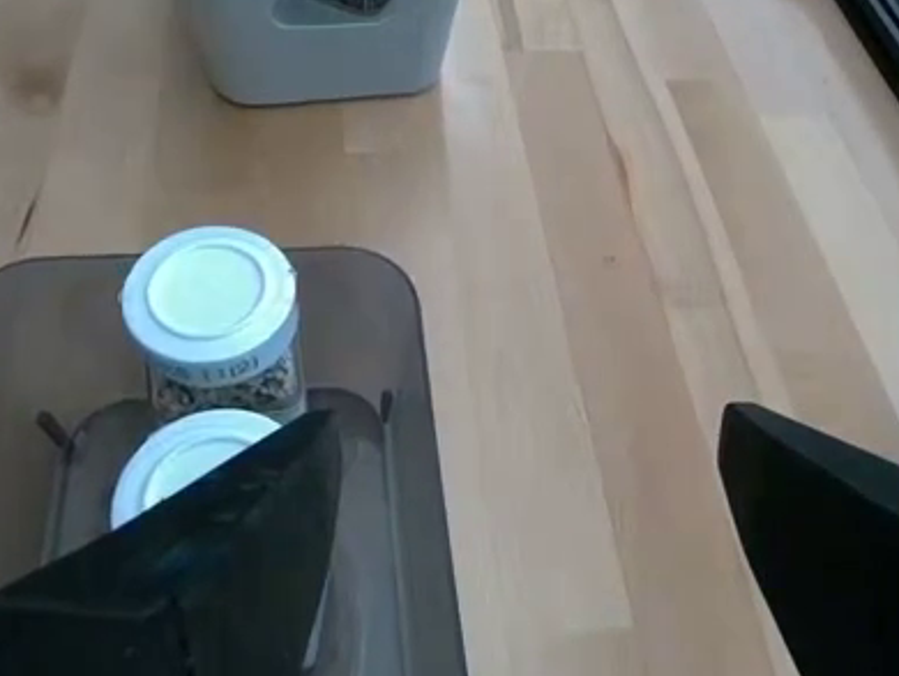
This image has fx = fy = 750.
In this image, the lid at 206,437 sits on the gripper's left.
The approach-axis offset between the TCP and the round jar at 210,312 is three inches.
To bring the tool in line with the round jar at 210,312, nudge it left.
Moving straight along its axis, the tool tip reaches the level of the lid at 206,437 after two inches.
